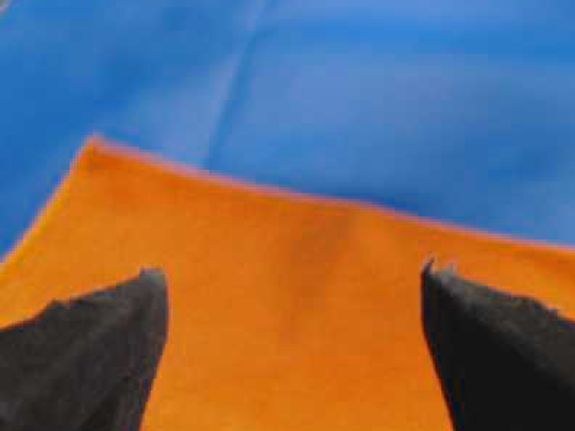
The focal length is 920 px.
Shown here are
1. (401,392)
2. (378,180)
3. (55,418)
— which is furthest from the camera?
(378,180)

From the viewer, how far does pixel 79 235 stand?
435 millimetres

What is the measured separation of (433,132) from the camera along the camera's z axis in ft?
1.589

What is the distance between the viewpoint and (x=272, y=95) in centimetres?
51.1

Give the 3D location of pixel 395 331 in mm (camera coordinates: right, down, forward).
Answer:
(45, 49, 387)

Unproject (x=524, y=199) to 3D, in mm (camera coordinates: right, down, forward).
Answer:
(114, -8, 448)

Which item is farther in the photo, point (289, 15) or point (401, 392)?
point (289, 15)

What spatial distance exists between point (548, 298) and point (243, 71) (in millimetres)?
222

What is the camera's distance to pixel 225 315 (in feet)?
1.308

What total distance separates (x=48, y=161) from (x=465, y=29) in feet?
0.827

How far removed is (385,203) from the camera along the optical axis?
44.8 centimetres

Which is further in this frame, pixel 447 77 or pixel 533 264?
pixel 447 77

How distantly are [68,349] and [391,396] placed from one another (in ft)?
0.907

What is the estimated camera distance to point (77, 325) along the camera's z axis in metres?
0.110

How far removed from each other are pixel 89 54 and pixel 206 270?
192 mm

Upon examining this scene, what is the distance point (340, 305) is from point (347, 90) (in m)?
0.156

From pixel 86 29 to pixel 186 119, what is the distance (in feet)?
0.366

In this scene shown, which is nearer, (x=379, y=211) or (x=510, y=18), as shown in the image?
(x=379, y=211)

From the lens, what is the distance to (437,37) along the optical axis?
1.789ft

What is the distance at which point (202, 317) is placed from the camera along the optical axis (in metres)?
0.399

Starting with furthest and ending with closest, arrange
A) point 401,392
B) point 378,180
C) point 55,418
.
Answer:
1. point 378,180
2. point 401,392
3. point 55,418

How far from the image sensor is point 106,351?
0.112 metres

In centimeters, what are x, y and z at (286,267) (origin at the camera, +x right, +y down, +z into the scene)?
(0.0, 2.4, 41.7)
